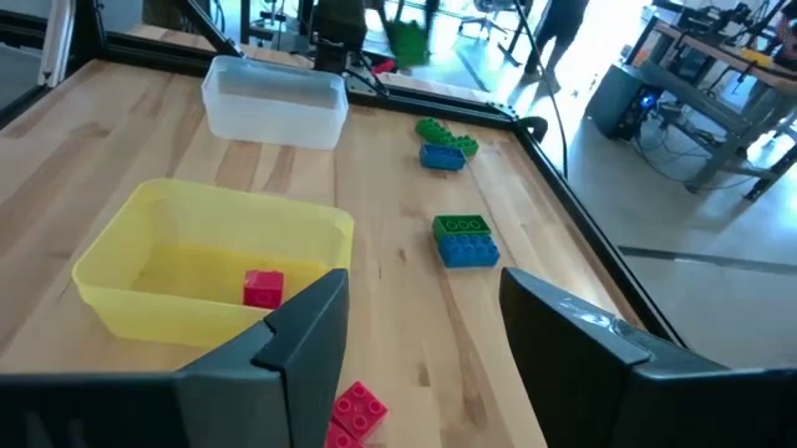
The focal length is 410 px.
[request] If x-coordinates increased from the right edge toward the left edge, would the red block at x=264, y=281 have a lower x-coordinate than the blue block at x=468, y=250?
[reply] no
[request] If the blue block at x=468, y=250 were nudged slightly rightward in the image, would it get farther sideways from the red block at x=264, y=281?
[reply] yes
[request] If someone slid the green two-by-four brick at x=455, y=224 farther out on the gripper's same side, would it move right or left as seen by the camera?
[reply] right
